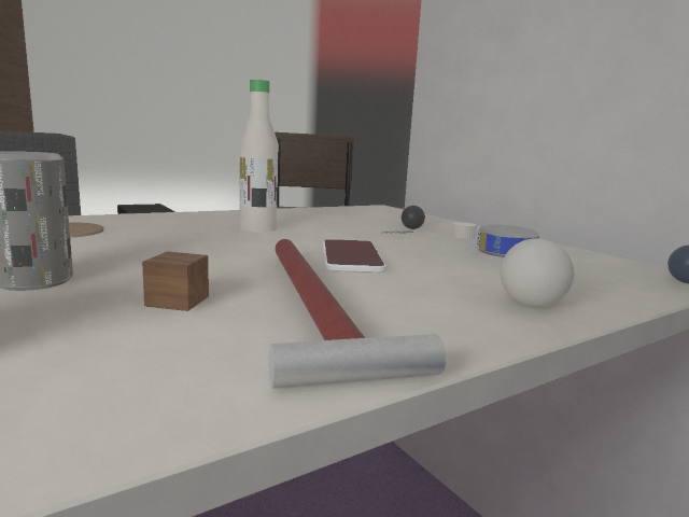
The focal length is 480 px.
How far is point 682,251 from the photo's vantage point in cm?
58.5

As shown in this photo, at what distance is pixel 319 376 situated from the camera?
0.951 feet

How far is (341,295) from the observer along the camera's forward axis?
1.566 feet

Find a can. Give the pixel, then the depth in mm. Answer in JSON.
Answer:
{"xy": [33, 221], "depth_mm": 430}

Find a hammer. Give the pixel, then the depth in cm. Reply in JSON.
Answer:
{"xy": [351, 346], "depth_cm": 29.9}

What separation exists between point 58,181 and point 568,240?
2.625 feet

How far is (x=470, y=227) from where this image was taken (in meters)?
0.804

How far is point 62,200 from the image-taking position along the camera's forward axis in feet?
1.487

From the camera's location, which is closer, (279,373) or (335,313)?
(279,373)

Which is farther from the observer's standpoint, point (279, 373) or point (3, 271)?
point (3, 271)

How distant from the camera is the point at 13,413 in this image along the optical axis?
0.255 meters

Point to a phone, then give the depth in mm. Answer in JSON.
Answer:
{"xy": [352, 256], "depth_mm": 604}

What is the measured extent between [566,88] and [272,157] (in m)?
0.535

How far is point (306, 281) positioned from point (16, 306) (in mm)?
242

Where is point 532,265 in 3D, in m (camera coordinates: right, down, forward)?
(0.171, 0.006, 0.442)

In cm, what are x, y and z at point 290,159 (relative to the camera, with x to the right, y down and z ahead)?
(-28.8, -52.2, 256.4)

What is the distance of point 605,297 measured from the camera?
0.518 m

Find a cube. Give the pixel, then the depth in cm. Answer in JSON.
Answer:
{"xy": [176, 280], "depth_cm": 40.8}

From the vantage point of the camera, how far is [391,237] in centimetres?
78.6

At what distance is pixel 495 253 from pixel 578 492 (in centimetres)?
54.7

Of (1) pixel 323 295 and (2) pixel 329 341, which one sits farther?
(1) pixel 323 295
